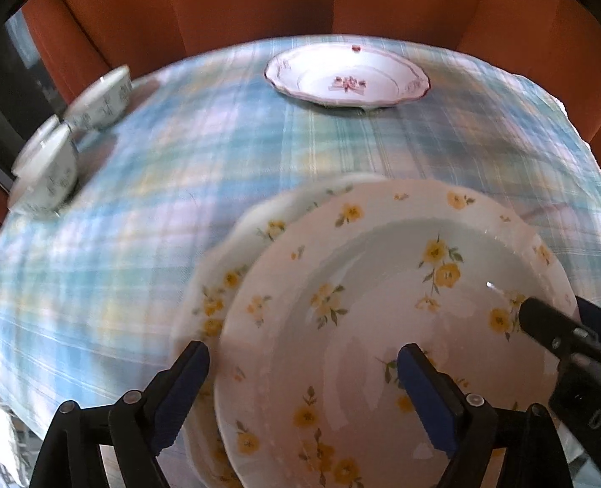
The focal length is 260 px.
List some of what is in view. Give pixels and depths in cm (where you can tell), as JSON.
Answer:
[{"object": "single bowl", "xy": [102, 98]}, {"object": "matching plate", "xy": [231, 269], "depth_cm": 12.8}, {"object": "red-patterned plate", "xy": [347, 82], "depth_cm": 25.7}]

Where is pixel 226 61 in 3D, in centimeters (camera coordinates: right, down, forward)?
(-11.8, -30.2, 33.5)

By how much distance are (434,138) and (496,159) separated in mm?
71

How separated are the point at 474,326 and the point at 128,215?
0.277 meters

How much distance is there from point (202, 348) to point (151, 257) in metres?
0.116

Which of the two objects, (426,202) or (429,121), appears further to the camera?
(429,121)

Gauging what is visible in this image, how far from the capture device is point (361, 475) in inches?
3.17

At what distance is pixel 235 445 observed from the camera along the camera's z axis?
71 millimetres

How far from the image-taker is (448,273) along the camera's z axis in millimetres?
120

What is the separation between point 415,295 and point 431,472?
0.312ft

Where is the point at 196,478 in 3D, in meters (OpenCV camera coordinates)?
(-0.066, 0.143, 0.101)

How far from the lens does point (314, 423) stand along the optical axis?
0.093m

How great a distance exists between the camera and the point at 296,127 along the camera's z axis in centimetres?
22.9

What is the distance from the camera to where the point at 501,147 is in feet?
0.681

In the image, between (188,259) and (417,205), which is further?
(188,259)

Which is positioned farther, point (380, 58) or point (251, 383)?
point (380, 58)

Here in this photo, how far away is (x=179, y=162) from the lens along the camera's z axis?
0.224m

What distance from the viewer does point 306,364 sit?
10.3 centimetres
